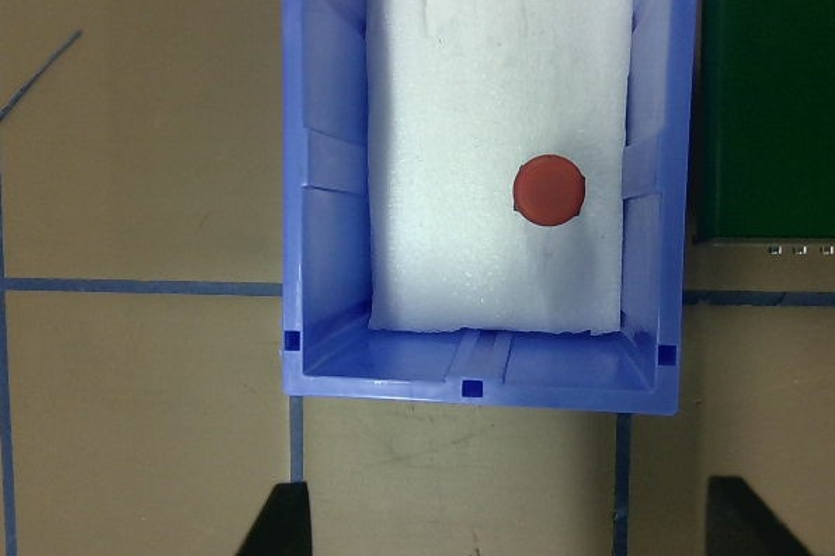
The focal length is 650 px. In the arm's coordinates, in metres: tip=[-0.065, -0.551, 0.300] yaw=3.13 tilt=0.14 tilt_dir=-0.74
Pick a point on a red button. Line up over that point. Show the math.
Red button: at (550, 184)
Where the gripper would land: (516, 353)
Gap right in the picture ≈ 0.021 m
Gap up in the picture ≈ 0.095 m
Picture right, in the arm's axes = (cos(yaw), sin(yaw)) = (cos(3.13), sin(3.13)) = (-1.000, 0.012)
Picture up, in the arm's axes = (-sin(yaw), cos(yaw)) = (-0.012, -1.000)
Move = gap right × picture right + gap up × picture up = 0.021 × (-1.000, 0.012) + 0.095 × (-0.012, -1.000) = (-0.022, -0.095) m
New position = tip + move = (-0.065, -0.551) + (-0.022, -0.095) = (-0.087, -0.646) m
Length of the move = √((-0.022)² + (-0.095)²) = 0.098 m
Lined up before moving (within 0.02 m)? 0.098 ≥ 0.02, so no
